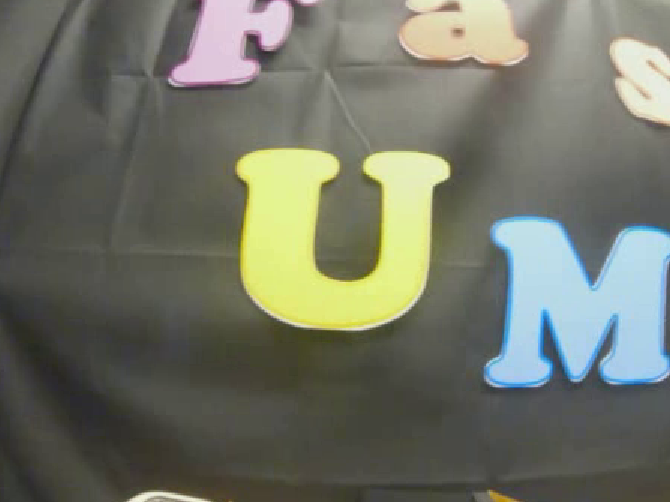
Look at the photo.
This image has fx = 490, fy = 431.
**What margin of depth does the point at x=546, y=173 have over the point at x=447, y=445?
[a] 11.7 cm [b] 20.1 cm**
[a]

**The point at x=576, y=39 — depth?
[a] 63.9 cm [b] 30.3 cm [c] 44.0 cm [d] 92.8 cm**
[d]

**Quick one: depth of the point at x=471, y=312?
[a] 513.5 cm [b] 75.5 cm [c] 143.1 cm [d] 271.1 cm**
[b]

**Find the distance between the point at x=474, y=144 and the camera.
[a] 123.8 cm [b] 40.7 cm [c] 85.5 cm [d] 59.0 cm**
[c]

